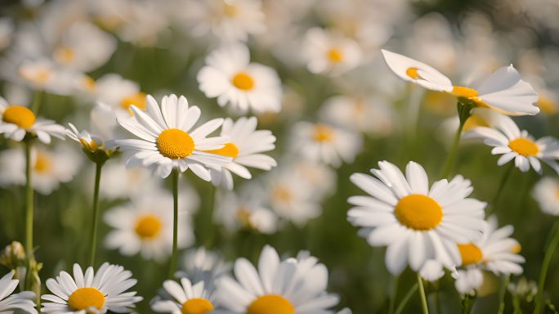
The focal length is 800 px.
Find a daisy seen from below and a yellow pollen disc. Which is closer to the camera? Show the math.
Daisy seen from below: at (480, 94), depth ≈ 29.9 cm
Yellow pollen disc: at (418, 212), depth ≈ 25.8 cm
Depths: 25.8 < 29.9
Answer: yellow pollen disc
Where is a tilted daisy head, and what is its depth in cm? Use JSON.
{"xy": [416, 215], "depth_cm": 25.7}
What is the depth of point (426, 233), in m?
0.255
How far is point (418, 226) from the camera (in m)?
0.255
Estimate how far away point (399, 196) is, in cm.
26.7
